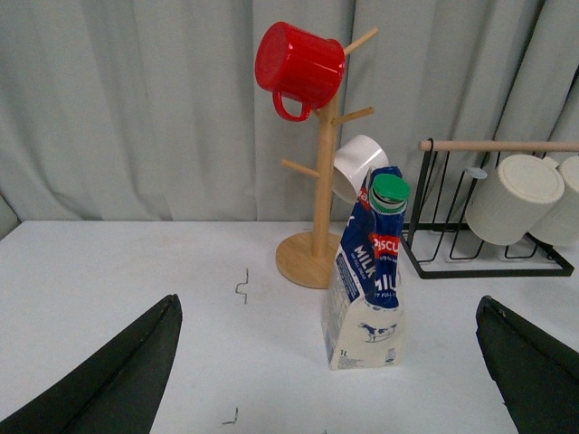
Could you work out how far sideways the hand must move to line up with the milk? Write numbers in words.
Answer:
six centimetres right
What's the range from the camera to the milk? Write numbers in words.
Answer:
thirty-one centimetres
